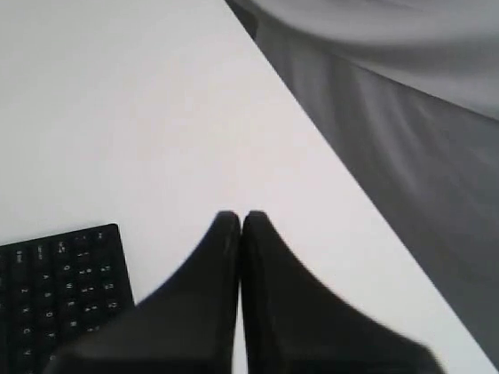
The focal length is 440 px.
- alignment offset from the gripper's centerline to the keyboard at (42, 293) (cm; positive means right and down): -17.8, 20.1
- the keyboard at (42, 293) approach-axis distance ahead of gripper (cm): 23.7
